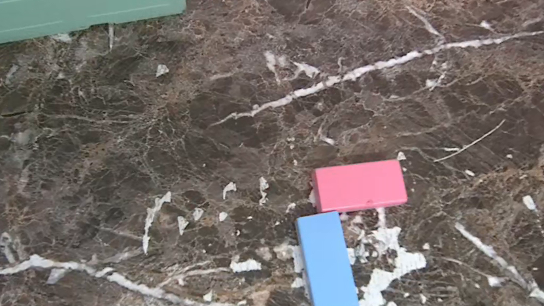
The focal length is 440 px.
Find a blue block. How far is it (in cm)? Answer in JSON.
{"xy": [329, 275], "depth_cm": 28.2}
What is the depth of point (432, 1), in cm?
36.0
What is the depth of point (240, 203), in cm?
31.0
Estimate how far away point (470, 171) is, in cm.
32.0
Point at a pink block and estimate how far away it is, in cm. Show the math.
Location: (365, 186)
Endpoints: (316, 192), (403, 180)
Size in the image = sqrt((403 - 316)**2 + (192 - 180)**2) = 88 px
Physical size ~ 6.1 cm
Distance = focal length * physical size / size in the image = 440 * 6.1 / 88 = 30.5 cm
